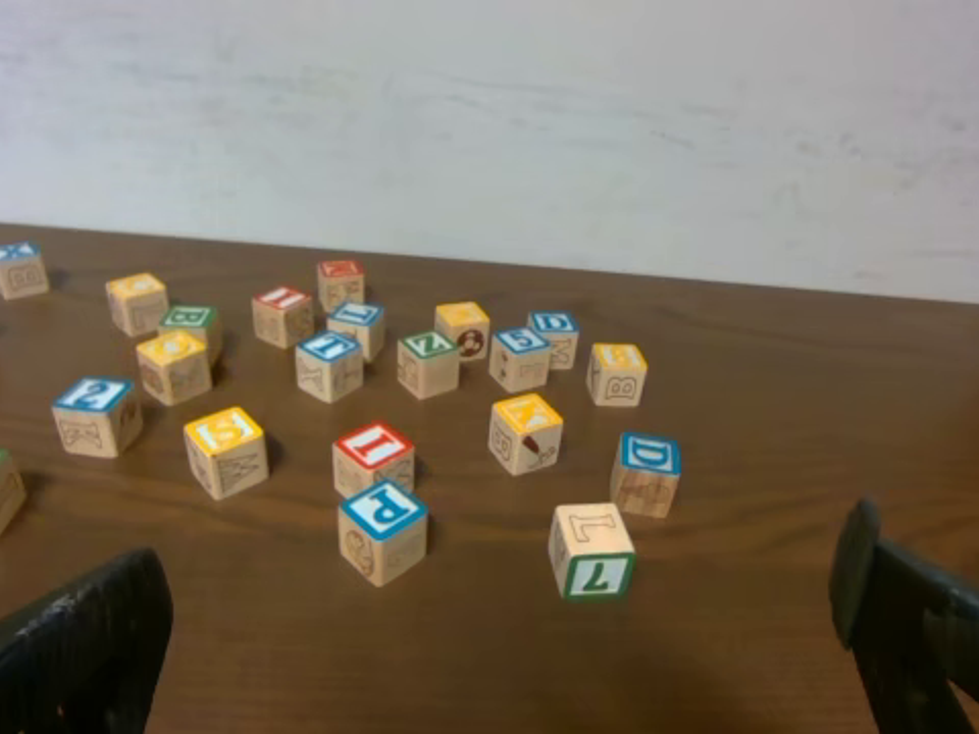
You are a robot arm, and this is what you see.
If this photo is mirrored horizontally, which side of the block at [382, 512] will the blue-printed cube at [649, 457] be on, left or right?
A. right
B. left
B

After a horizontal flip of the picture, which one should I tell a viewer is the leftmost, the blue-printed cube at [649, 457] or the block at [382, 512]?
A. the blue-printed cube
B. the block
A

